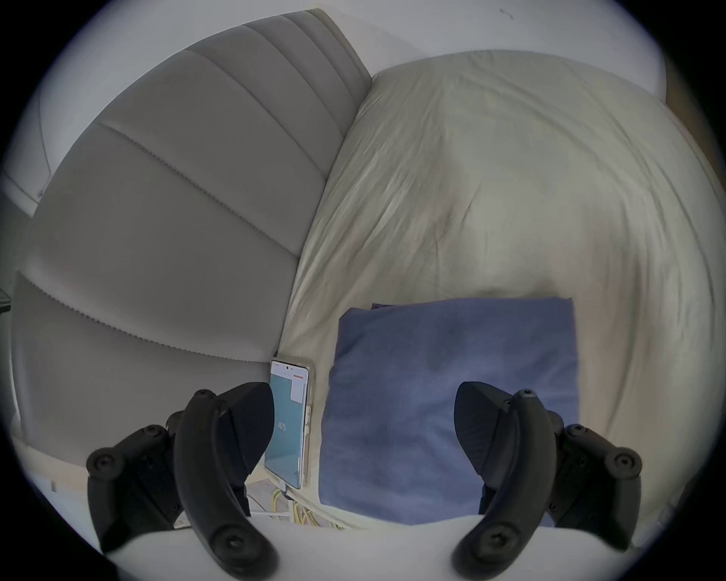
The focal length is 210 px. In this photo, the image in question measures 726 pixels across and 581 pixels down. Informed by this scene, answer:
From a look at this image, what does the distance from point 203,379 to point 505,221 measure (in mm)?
373

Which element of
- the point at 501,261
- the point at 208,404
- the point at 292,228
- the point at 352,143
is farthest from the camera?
the point at 352,143

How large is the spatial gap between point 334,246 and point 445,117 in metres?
0.322

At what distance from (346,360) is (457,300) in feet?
0.414

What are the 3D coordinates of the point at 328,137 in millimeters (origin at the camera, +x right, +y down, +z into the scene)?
(-70, -311, 360)

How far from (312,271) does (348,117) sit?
1.355ft

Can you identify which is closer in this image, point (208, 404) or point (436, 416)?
point (208, 404)

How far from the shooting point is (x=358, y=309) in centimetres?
23.4

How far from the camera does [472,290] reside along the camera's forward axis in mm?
192

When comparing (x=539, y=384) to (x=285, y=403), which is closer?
(x=539, y=384)

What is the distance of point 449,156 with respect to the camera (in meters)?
0.258

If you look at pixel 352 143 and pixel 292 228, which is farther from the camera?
pixel 352 143

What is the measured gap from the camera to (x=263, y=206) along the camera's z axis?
0.252m

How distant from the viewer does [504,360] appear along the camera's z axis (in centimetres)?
15.2

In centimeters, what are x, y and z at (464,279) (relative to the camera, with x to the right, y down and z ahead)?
(10.1, -1.2, 19.9)

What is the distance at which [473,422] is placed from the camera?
0.256 ft

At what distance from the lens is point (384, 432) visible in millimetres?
174

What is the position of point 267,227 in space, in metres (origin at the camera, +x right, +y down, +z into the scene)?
(-0.127, -0.084, 0.260)

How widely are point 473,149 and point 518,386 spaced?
308 mm

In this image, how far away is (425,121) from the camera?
31.0 centimetres

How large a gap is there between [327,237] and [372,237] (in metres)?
0.074

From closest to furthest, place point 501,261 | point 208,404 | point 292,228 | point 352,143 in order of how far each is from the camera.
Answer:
point 208,404 < point 501,261 < point 292,228 < point 352,143

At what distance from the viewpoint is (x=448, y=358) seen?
17.3 cm
